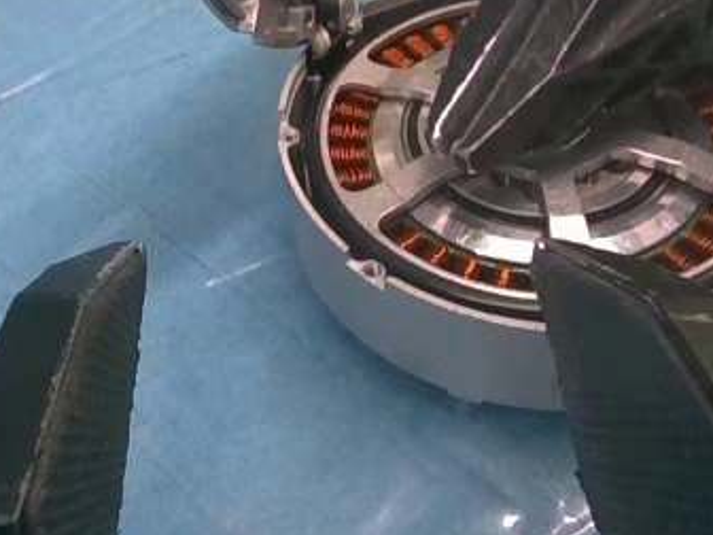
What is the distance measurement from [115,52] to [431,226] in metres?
0.123

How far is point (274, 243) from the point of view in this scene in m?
0.180

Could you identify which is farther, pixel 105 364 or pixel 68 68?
pixel 68 68

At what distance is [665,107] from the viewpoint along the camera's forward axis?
155 millimetres

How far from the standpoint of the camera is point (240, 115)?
20.5cm

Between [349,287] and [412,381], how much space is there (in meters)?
0.031

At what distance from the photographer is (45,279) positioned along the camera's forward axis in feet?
0.284

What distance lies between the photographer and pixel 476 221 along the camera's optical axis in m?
0.145

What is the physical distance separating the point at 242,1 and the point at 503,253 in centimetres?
6.1

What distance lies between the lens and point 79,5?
0.238 m

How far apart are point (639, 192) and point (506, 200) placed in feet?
0.072

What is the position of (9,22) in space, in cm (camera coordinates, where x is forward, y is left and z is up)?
(23.3, 10.3, 7.3)

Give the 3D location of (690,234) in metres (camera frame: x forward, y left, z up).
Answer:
(0.141, -0.053, 0.006)

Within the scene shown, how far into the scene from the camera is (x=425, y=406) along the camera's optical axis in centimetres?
15.9

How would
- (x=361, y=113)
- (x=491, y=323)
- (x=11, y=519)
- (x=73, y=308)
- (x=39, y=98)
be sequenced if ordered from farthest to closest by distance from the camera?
(x=39, y=98) → (x=361, y=113) → (x=491, y=323) → (x=73, y=308) → (x=11, y=519)

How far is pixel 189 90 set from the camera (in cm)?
21.1

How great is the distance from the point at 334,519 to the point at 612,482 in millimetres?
66

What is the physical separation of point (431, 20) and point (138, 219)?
7.8cm

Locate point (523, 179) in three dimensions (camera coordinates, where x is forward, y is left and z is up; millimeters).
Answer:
(147, -28, 15)

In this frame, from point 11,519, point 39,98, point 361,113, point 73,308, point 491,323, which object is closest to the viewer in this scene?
point 11,519

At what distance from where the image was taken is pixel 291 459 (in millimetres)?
153

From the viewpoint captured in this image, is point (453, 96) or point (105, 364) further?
point (453, 96)

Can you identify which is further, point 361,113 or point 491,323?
point 361,113
